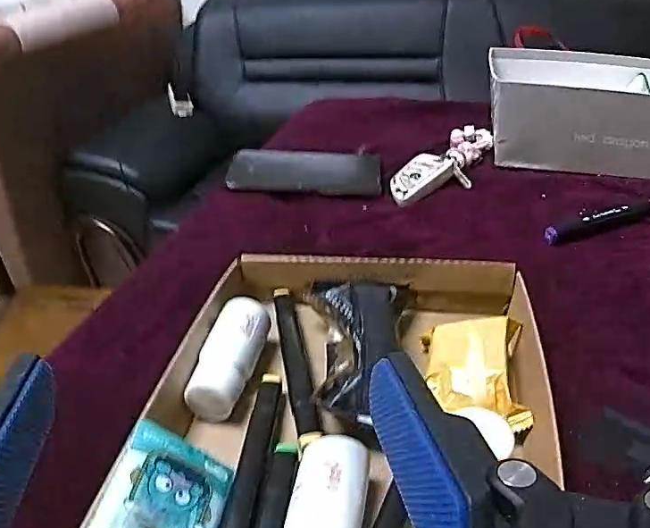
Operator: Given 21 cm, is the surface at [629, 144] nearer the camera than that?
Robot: Nope.
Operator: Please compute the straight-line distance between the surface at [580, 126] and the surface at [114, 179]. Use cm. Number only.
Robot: 107.5
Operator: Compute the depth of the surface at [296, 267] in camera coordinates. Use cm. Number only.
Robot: 37.6
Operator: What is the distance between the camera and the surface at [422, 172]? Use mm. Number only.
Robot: 529
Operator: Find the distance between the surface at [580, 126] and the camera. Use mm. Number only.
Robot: 515
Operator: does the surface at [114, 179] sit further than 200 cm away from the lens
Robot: Nope.
